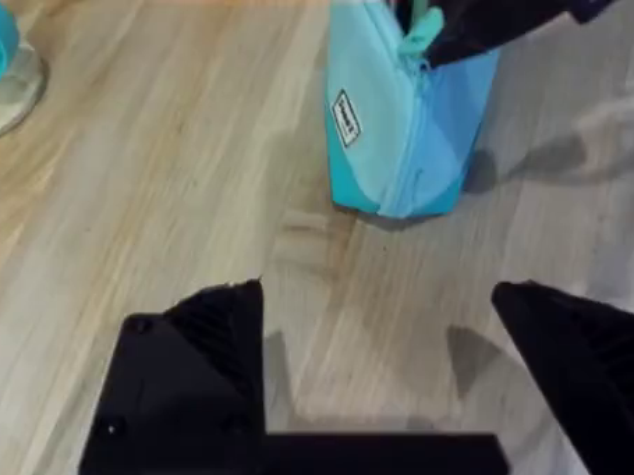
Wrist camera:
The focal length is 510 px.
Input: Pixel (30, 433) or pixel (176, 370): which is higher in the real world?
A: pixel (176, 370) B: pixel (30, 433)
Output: A
